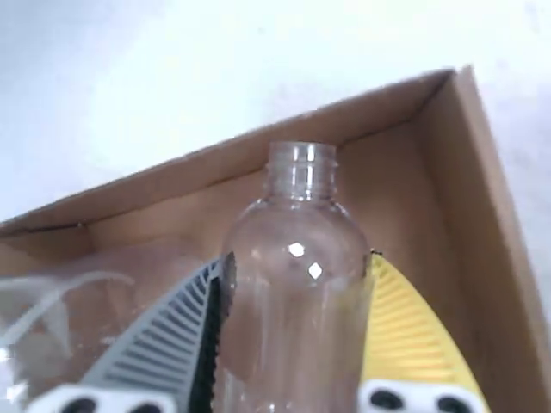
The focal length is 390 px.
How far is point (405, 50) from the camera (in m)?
0.146
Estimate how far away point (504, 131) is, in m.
0.137
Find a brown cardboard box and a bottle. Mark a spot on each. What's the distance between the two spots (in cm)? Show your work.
Brown cardboard box: at (424, 188), depth ≈ 15.3 cm
Bottle: at (294, 335), depth ≈ 9.4 cm
Difference across the image ≈ 6.6 cm
Depth difference = 15.3 - 9.4 = 5.9 cm
Distance = sqrt(difference across the image^2 + depth difference^2) = sqrt(6.6^2 + 5.9^2) = 8.9 cm
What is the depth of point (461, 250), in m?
0.139
